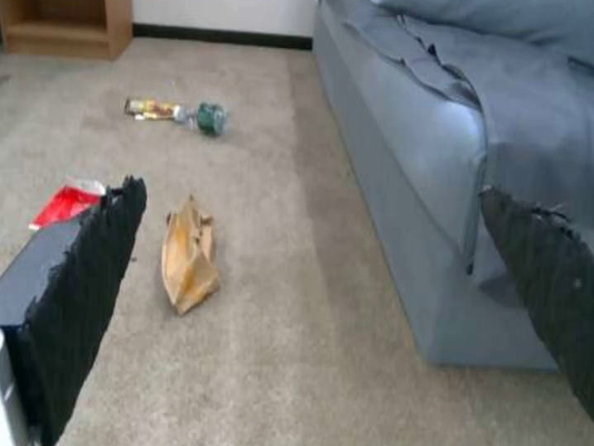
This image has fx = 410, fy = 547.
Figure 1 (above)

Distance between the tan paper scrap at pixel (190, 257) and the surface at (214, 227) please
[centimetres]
16.2 cm
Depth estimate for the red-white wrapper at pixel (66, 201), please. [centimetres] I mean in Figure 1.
75.2 cm
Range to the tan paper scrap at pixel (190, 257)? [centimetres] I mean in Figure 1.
67.0 cm
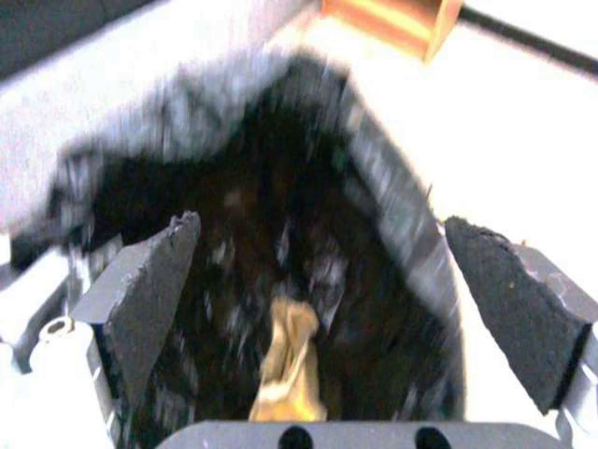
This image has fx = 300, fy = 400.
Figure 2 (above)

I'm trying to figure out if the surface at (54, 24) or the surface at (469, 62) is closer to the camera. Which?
the surface at (54, 24)
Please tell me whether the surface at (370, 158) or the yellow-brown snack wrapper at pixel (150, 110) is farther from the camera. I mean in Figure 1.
the yellow-brown snack wrapper at pixel (150, 110)
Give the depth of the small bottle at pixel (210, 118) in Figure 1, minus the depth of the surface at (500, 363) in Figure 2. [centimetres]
56.4 cm
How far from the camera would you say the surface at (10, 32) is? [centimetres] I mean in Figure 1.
141.3 cm
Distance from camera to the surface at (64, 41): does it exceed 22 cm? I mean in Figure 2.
yep
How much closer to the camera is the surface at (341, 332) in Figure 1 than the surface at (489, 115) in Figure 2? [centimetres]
19.1 cm
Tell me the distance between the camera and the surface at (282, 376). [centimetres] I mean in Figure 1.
59.5 cm
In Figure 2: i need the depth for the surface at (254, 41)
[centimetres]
89.7 cm
